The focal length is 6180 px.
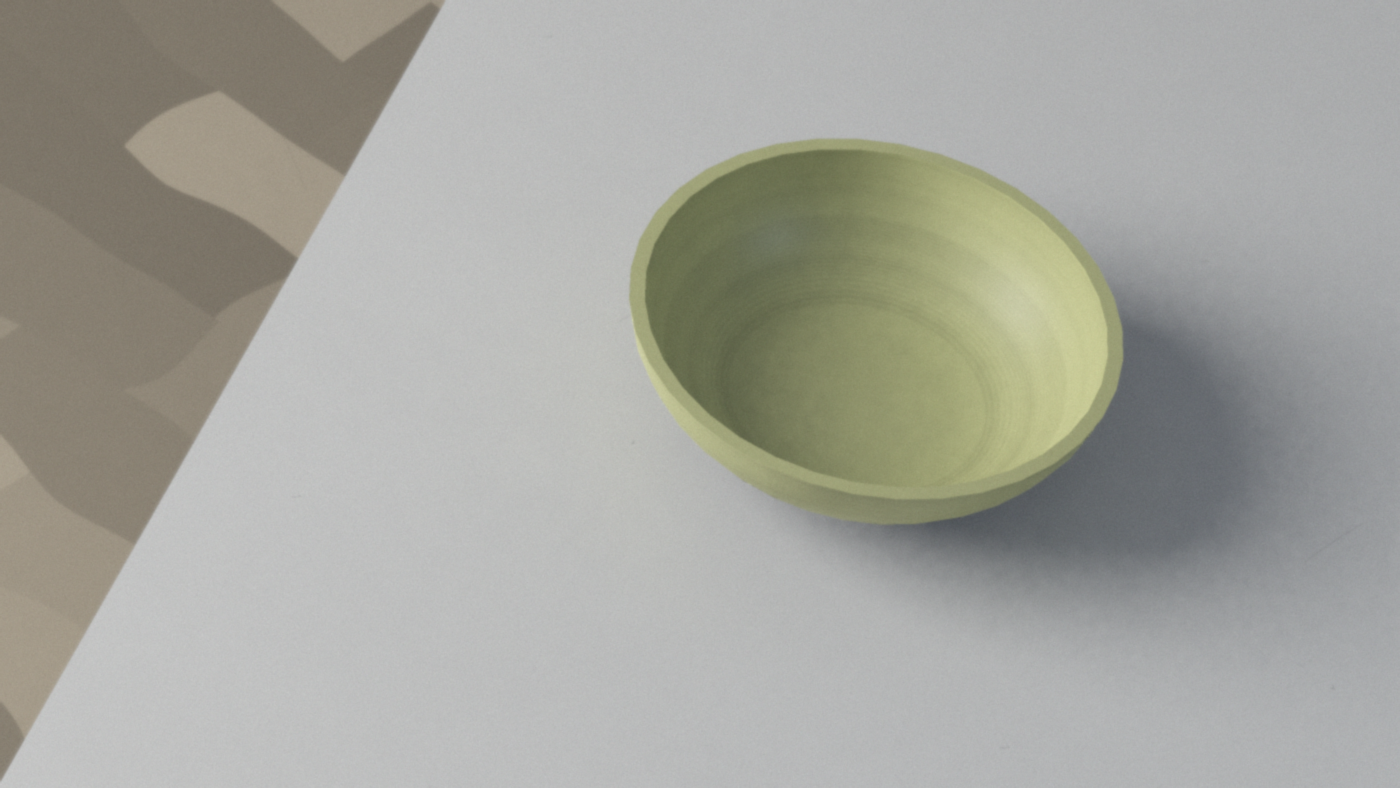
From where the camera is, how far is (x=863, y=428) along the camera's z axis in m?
1.18

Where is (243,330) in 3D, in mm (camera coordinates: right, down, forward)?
(-139, -19, 1888)

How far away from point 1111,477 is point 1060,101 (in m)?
0.10

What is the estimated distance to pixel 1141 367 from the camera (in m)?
1.21

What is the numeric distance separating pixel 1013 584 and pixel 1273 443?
0.225ft

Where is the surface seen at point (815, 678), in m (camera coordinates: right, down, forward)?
(0.021, 0.053, 1.142)

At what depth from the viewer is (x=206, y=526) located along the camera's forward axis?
1.15 meters

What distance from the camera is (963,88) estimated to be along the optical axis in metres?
1.26

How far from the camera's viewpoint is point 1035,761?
113.5 cm

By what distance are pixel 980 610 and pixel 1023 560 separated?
0.02 metres

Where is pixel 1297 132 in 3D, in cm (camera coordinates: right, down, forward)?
(12.2, -5.3, 126.3)

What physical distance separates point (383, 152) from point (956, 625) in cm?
15.7

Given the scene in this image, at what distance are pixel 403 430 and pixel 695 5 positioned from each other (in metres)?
0.14

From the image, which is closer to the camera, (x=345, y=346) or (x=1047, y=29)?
(x=345, y=346)

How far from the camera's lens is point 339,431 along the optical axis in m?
1.17

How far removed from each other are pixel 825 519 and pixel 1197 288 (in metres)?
0.10

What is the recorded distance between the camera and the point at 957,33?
49.96 inches

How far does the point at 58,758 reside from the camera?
1.10m

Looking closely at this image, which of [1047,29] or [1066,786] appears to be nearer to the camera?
[1066,786]

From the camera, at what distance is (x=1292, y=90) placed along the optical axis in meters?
1.27
